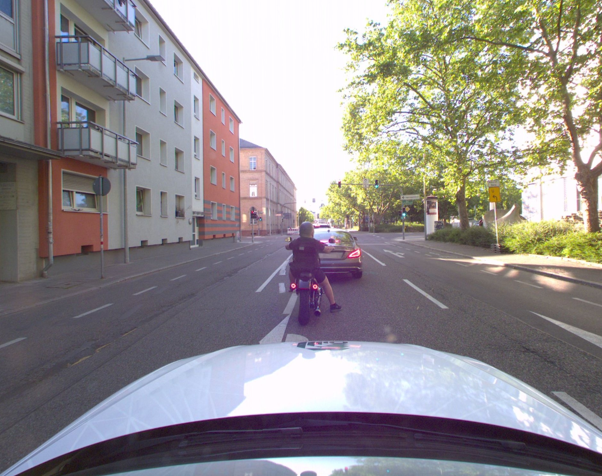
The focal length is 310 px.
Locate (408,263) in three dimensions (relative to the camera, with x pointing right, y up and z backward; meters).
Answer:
(4.21, -0.96, -11.89)

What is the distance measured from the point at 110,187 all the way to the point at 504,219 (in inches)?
732

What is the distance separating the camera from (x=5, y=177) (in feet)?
30.7

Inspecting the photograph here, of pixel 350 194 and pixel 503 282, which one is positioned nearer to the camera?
pixel 503 282

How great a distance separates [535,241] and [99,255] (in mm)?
17573

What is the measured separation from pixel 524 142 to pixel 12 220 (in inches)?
880

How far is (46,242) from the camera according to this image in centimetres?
1002

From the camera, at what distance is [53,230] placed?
10.3m

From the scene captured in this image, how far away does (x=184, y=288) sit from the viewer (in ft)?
27.7

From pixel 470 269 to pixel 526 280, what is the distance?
2.14 meters

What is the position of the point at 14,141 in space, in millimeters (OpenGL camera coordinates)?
(-7208, 2432, -8166)

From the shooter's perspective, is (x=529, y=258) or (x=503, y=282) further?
(x=529, y=258)

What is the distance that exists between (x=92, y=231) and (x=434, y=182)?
4838cm

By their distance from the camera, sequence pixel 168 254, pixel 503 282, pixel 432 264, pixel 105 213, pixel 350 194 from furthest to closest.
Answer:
1. pixel 350 194
2. pixel 168 254
3. pixel 105 213
4. pixel 432 264
5. pixel 503 282

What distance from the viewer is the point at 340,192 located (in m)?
73.8

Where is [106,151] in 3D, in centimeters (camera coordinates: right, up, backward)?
(-669, 297, -1106)

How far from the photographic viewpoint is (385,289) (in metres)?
7.30

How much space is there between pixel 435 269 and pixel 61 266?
41.0 ft

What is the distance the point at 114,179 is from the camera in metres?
13.1

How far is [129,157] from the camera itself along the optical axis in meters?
12.2

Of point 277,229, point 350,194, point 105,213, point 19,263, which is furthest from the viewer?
point 350,194

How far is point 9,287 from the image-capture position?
8834mm

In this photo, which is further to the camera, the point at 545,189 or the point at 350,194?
the point at 350,194
